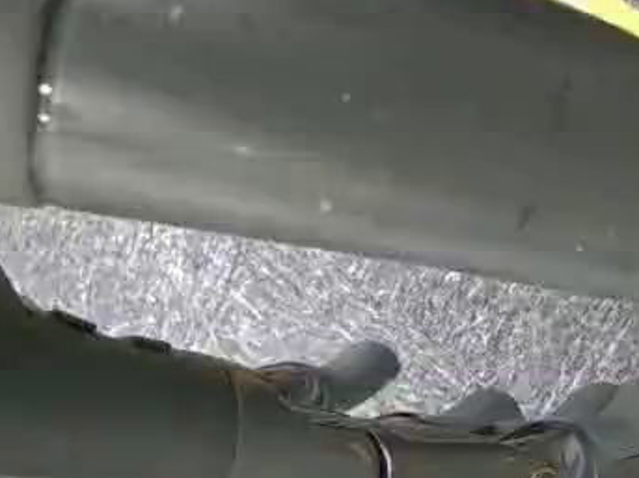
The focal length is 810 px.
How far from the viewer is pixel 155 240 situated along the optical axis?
3.590 ft

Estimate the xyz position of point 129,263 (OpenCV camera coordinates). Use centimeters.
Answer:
(-24.3, 3.0, 114.3)

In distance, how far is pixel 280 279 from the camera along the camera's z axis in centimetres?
96.1

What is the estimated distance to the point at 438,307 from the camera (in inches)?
32.04

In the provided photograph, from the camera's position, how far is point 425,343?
0.837m

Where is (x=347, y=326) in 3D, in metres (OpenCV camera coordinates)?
(0.034, 0.096, 0.907)

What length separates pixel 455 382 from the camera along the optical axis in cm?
82.1

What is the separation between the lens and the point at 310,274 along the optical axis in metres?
0.925

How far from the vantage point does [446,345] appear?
81.7 centimetres

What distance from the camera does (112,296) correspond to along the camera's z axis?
118.8cm

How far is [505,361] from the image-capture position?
30.38 inches
